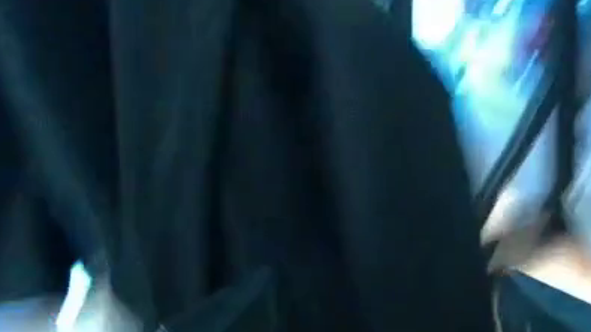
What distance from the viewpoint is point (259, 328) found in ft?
0.293

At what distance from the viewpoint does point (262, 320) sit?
3.60 inches

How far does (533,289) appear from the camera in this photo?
0.086m

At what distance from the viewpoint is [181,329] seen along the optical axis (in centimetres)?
7.3
